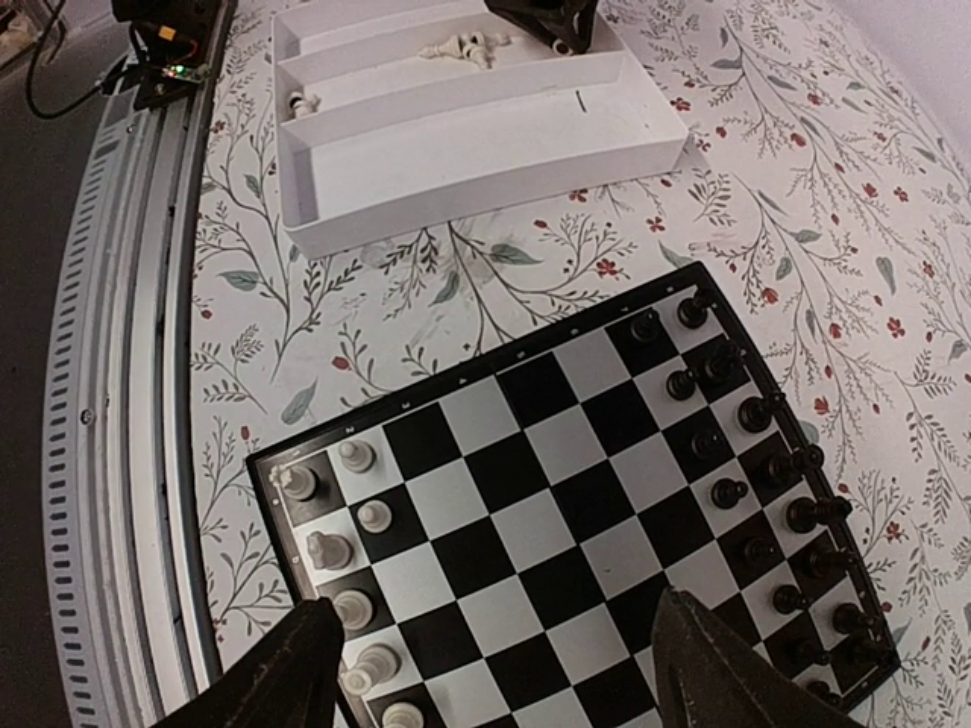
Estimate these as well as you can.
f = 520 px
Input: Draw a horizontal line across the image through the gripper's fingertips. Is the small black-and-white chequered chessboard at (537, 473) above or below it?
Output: above
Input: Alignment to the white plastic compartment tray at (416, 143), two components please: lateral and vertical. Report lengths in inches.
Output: left by 2.0, up by 3.2
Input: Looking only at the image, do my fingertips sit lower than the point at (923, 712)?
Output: no
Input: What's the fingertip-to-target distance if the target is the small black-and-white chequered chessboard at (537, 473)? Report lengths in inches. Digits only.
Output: 6.1
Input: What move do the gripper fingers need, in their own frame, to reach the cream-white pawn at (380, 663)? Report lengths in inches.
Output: left by 2.0, down by 5.1, forward by 2.6
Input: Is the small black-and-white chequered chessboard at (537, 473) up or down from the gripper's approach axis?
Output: down
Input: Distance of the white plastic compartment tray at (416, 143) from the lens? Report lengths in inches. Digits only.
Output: 13.4
